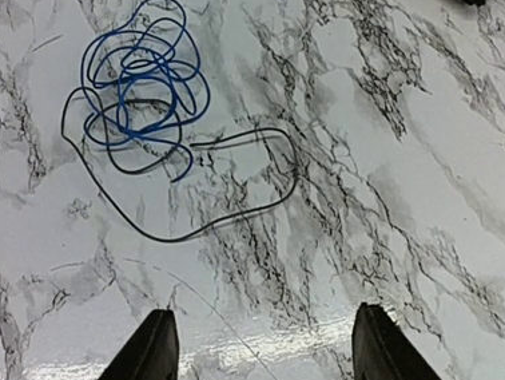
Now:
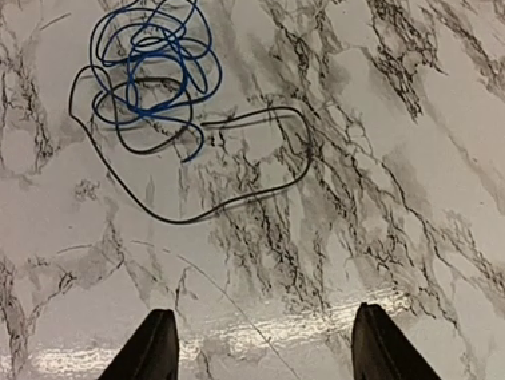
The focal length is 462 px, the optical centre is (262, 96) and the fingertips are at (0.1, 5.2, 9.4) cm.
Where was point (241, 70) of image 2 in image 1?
[228, 91]
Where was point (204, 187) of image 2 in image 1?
[193, 206]
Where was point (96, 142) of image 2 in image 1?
[88, 162]
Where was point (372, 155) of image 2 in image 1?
[357, 174]
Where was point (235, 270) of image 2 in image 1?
[224, 287]
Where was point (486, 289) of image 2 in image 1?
[471, 303]
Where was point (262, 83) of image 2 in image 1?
[249, 104]
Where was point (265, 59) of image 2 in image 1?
[252, 81]
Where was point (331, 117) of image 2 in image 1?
[317, 137]
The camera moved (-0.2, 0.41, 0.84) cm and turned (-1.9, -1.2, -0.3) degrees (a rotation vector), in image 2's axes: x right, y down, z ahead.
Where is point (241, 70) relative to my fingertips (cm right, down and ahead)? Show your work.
In image 1: (228, 91)
Lens distortion: small
Corrected for the turn = (228, 91) rotated by (1.9, 1.2, 0.3) degrees = (238, 76)
Shift in y = 76 - 70 = 6 px, too small to triangulate
Depth ~ 33.8 cm
Right of the camera = (x - centre x) * depth / focal length = (241 - 262) * 33.8 / 462 = -1.5 cm
Down from the camera = (y - centre y) * depth / focal length = (70 - 96) * 33.8 / 462 = -1.9 cm
From the fingertips = (right, down, depth) - fingertips = (-1.5, -1.9, 33.8) - (0.1, 5.2, 9.4) = (-1.6, -7.1, 24.4) cm
If I closed now, would that point be between the fingertips? no
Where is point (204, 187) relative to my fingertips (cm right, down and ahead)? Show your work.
In image 1: (193, 206)
Lens distortion: small
Corrected for the turn = (193, 206) rotated by (1.9, 1.2, 0.3) degrees = (203, 189)
Shift in y = 189 - 187 = 2 px, too small to triangulate
Depth ~ 28.8 cm
Right of the camera ~ -3.7 cm
Down from the camera ~ 5.8 cm
From the fingertips = (right, down, depth) - fingertips = (-3.7, 5.8, 28.8) - (0.1, 5.2, 9.4) = (-3.8, 0.6, 19.4) cm
If I closed now, would that point be between the fingertips? no
